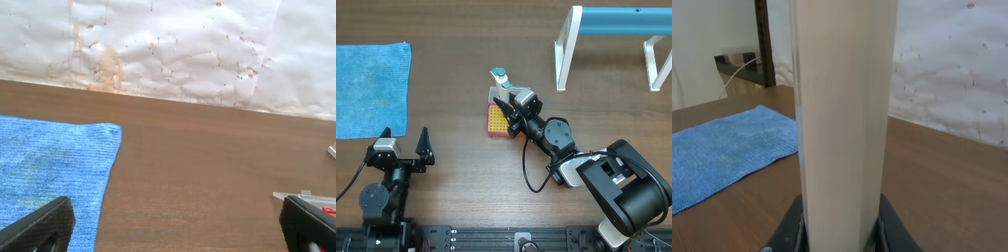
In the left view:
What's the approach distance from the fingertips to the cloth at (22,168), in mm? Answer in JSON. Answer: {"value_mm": 175}
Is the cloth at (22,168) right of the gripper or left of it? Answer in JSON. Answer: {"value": "left"}
